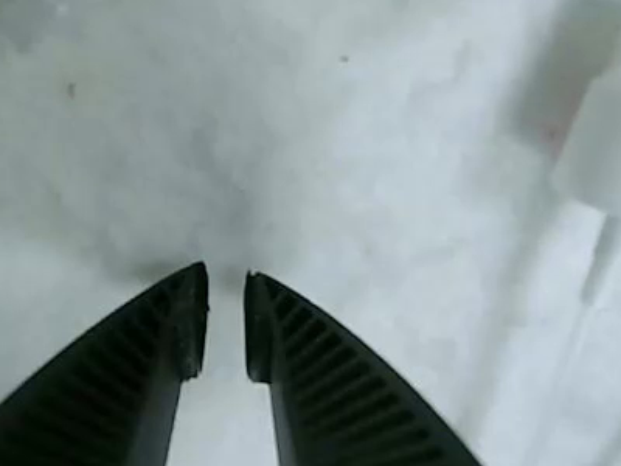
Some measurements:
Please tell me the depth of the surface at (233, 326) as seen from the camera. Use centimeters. Looks like 14 cm.
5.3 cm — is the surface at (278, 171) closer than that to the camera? no
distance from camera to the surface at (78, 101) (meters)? That's 0.12 m.
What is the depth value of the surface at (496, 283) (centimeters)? I'd say 14 cm.
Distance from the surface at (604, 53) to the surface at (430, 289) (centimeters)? Estimated: 5 cm.
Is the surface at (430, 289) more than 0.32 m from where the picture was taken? no
